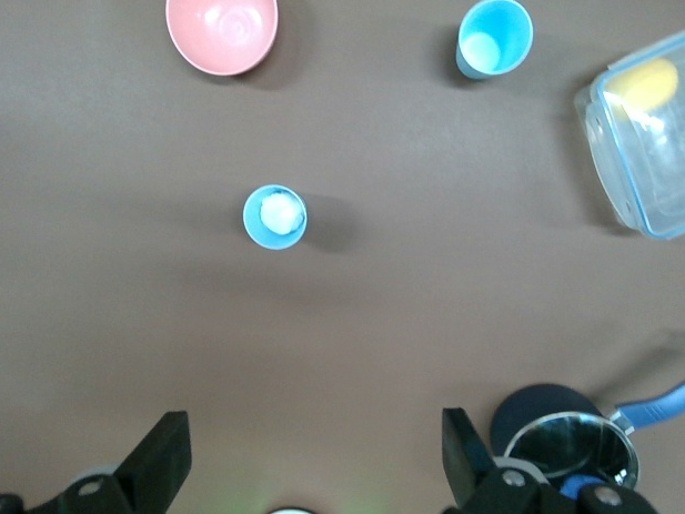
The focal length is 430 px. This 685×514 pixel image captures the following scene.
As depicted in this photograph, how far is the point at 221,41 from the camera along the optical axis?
53.6 cm

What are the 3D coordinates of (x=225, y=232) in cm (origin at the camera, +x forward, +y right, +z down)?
(60.5, -16.4, -3.5)

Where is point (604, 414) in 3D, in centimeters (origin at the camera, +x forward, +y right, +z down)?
(60.9, 37.7, 22.7)

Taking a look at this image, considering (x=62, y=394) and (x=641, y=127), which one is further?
(x=62, y=394)

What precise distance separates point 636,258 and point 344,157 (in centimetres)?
40.8

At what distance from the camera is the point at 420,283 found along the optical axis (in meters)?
0.594

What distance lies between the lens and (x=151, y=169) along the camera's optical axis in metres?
0.595

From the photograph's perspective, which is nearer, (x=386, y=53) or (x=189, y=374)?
(x=386, y=53)

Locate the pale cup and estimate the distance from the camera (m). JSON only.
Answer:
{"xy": [274, 217], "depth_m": 0.574}

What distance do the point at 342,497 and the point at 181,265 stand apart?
17.39 inches

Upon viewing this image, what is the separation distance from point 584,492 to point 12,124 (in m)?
0.759

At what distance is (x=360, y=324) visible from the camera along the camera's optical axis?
2.017ft

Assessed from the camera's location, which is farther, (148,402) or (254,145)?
(148,402)

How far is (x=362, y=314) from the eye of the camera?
0.611 metres

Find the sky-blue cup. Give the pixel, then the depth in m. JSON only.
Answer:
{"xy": [494, 36], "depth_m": 0.514}

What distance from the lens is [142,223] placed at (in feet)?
2.011

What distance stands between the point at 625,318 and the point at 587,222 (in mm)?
145

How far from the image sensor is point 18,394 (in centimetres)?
69.3

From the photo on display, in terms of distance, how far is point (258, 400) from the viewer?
655mm
